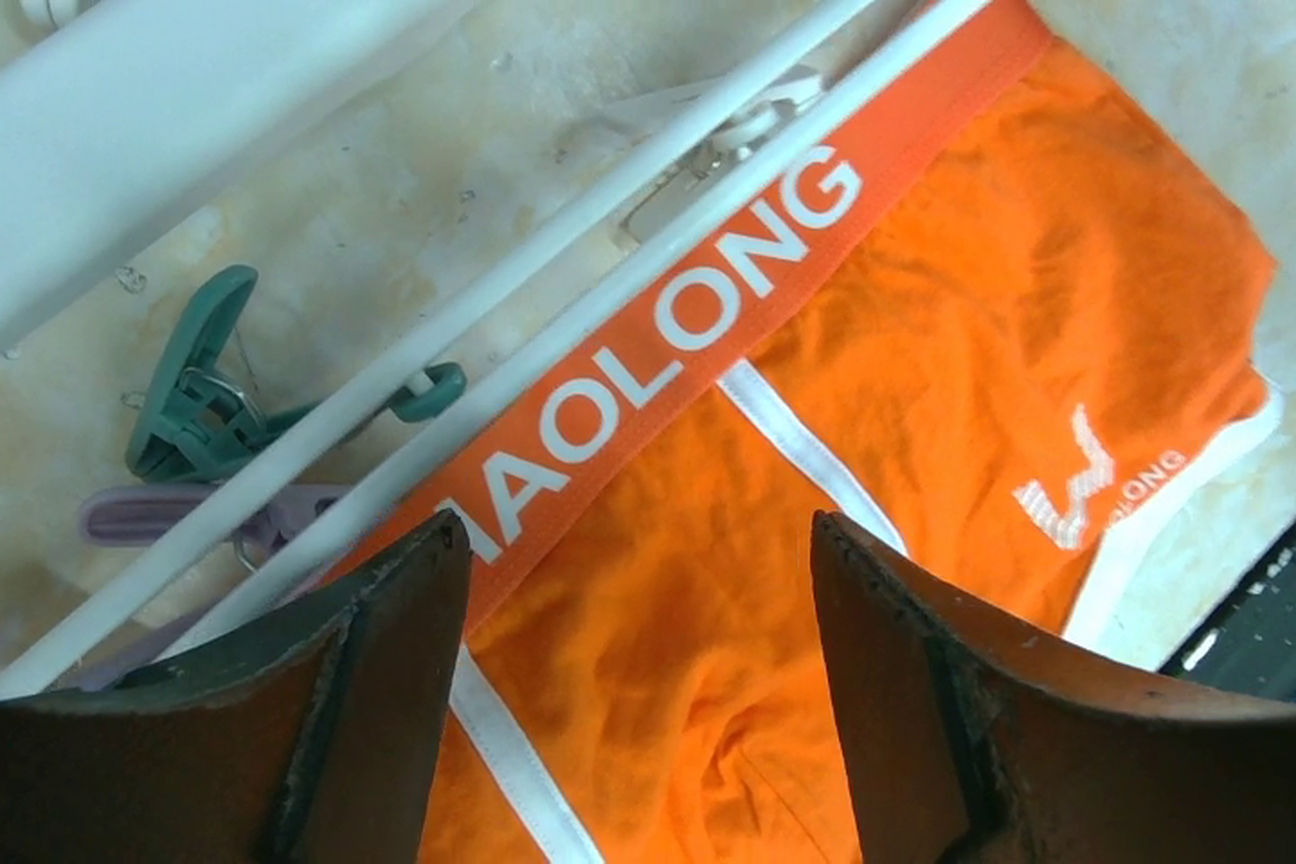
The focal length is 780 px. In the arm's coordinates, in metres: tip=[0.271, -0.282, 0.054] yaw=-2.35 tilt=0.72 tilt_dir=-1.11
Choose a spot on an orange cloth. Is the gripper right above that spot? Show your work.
Orange cloth: at (1043, 292)
Spot straight below the gripper: (600, 489)
Error right in the picture ~ 0.125 m
Error up in the picture ~ 0.044 m
Picture right, in the arm's axes = (cos(yaw), sin(yaw)) = (cos(-2.35), sin(-2.35)) = (-0.703, -0.711)
Picture up, in the arm's axes = (-sin(yaw), cos(yaw)) = (0.711, -0.703)
Move = error right * picture right + error up * picture up = 0.125 * (-0.703, -0.711) + 0.044 * (0.711, -0.703) = (-0.057, -0.120) m
Target = tip + move = (0.271, -0.282) + (-0.057, -0.120) = (0.214, -0.402) m
Distance to move = sqrt((-0.057)**2 + (-0.120)**2) = 0.133 m
Lined up (within 0.02 m)? 0.133 >= 0.02, so no
